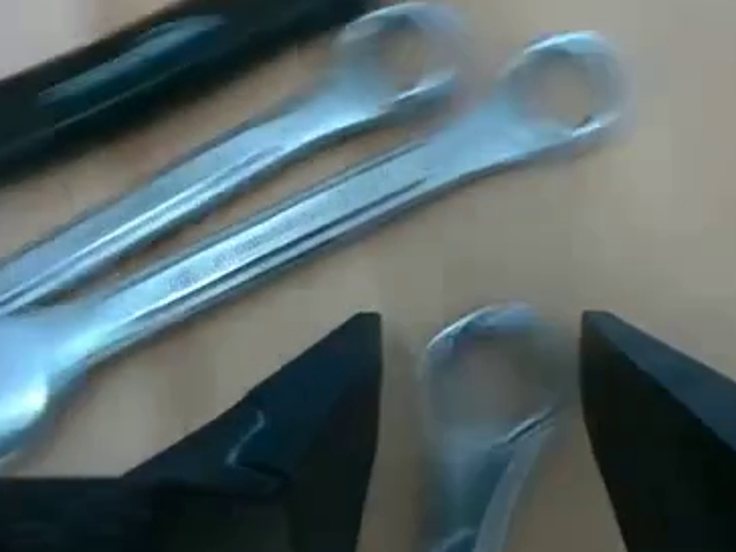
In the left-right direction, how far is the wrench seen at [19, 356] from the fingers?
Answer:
81 mm left, roughly.
